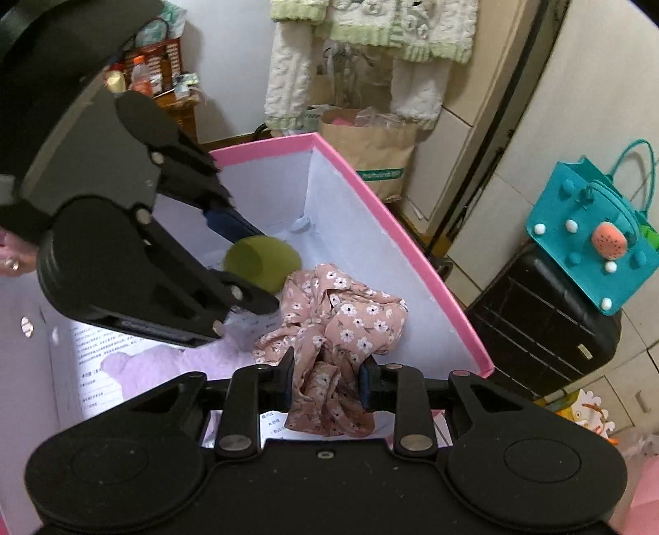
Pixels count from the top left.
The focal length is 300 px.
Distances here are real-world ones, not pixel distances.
For the log: distance between point column 75, row 222 and point column 529, row 133?
876 mm
How do point column 75, row 222 and point column 260, row 228 compare, which is closer to the camera?
Point column 75, row 222 is in front.
Point column 573, row 191 — depth?
It's about 428 mm away.
How far from point column 260, row 228 is point column 449, row 242?
My estimate is 1122 mm.
